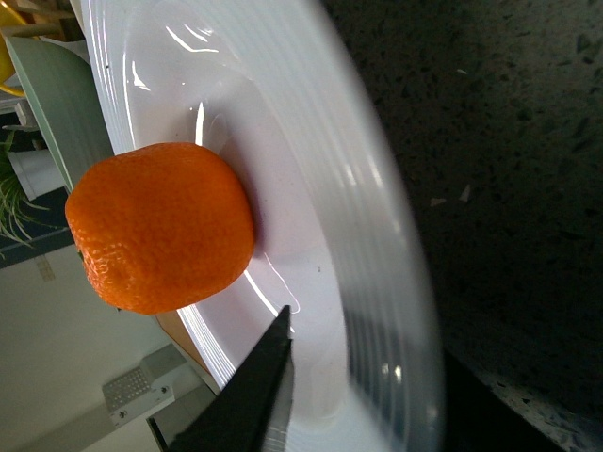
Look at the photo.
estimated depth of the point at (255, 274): 0.19 m
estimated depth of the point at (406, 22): 0.08 m
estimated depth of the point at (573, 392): 0.08 m
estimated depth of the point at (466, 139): 0.08 m
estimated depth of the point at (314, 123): 0.07 m
